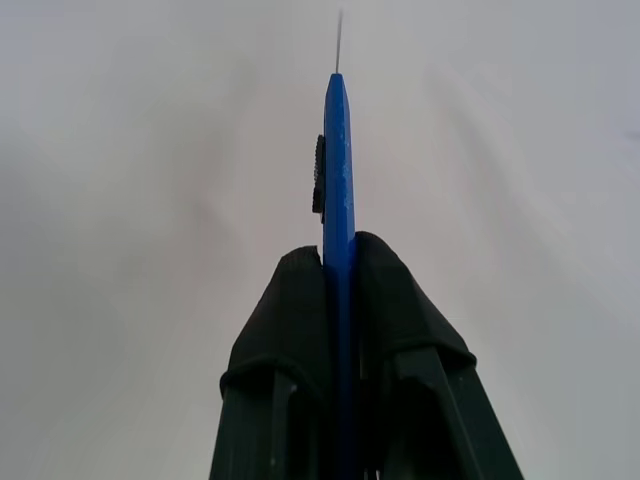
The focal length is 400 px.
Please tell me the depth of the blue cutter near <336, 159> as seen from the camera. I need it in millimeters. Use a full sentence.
The camera is separated from the blue cutter near <336, 159> by 97 millimeters.
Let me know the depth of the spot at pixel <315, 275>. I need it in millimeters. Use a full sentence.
The distance between the lens and the spot at pixel <315, 275> is 74 millimeters.
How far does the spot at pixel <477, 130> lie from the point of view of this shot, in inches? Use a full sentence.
The spot at pixel <477, 130> has a depth from the camera of 9.5 inches.
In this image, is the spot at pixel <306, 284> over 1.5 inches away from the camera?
yes
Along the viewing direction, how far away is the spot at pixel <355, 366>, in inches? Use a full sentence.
Relative to the camera, the spot at pixel <355, 366> sits at a depth of 2.7 inches.
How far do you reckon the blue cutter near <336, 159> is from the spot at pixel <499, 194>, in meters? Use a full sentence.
The distance of the blue cutter near <336, 159> from the spot at pixel <499, 194> is about 0.163 meters.
